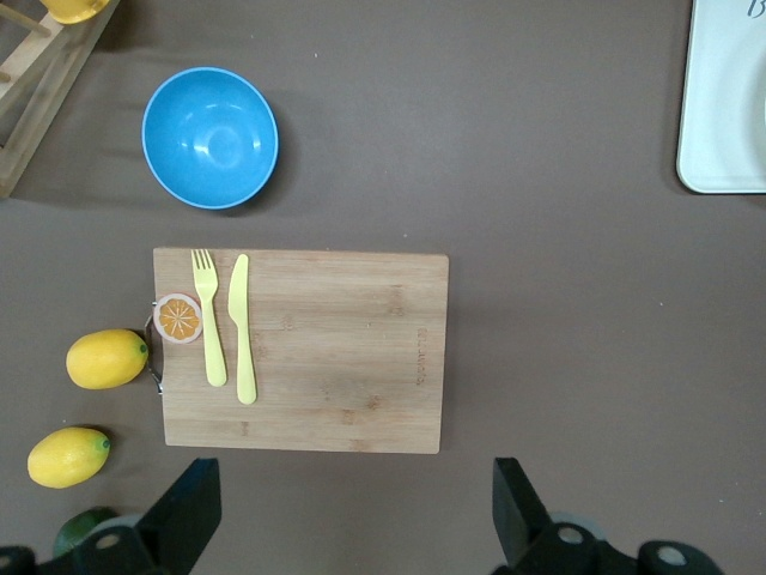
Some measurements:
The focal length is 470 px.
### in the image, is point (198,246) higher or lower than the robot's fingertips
In the image, point (198,246) appears higher than the robot's fingertips.

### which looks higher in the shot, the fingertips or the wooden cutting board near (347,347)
The wooden cutting board near (347,347) is higher in the shot.

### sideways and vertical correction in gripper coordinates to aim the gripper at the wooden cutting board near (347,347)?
Move 36 mm left and 35 mm down.

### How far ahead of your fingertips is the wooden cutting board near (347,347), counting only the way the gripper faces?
Something like 373 mm.

